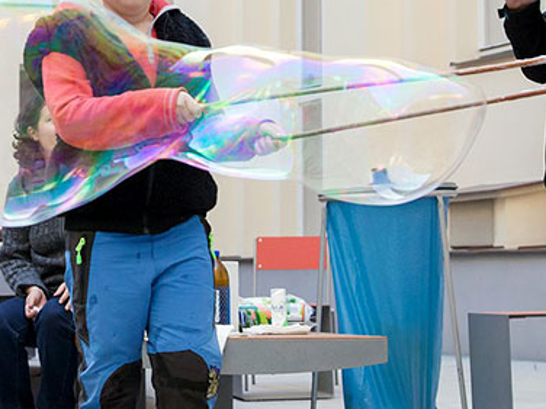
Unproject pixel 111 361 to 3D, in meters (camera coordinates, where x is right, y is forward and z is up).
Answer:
(-0.38, 3.68, -0.37)

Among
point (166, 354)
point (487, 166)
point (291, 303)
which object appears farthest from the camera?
point (487, 166)

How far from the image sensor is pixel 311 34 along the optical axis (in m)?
18.1

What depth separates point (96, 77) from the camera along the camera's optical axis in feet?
12.0

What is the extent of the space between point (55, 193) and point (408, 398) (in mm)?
2821

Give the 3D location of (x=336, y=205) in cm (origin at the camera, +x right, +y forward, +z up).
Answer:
(26, 641, 0)

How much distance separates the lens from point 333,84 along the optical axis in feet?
13.5

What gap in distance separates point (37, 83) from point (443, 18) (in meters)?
11.5

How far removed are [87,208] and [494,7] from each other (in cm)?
1104

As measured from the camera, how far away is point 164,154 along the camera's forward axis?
3596mm

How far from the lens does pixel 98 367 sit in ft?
12.1

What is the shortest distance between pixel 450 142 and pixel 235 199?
14180mm

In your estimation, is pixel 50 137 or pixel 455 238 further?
pixel 455 238

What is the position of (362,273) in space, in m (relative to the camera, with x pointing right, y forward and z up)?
(0.36, 6.37, -0.28)

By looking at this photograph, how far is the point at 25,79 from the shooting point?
394cm

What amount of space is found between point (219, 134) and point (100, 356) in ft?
1.95

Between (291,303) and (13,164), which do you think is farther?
(291,303)

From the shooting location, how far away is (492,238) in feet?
43.5

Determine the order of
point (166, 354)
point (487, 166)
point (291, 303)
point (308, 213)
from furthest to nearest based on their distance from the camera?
1. point (308, 213)
2. point (487, 166)
3. point (291, 303)
4. point (166, 354)

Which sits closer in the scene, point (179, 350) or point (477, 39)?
point (179, 350)

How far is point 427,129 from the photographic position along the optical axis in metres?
4.26

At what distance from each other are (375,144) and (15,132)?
0.97 metres

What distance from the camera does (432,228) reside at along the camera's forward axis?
20.9 feet
